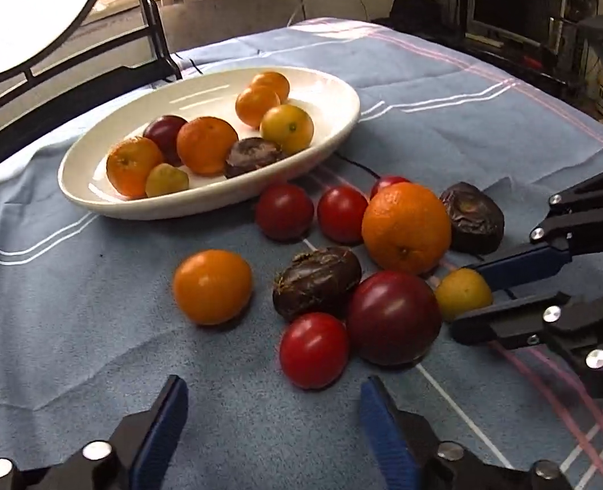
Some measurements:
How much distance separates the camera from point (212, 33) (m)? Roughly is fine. 1.00 meters.
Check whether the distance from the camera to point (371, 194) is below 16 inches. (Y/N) Y.
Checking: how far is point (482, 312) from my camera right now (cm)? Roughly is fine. 13 centimeters.
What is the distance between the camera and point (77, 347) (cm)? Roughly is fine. 15 centimeters.
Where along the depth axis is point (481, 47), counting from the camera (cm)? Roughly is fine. 91 centimeters.
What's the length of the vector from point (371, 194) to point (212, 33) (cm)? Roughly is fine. 110 centimeters.
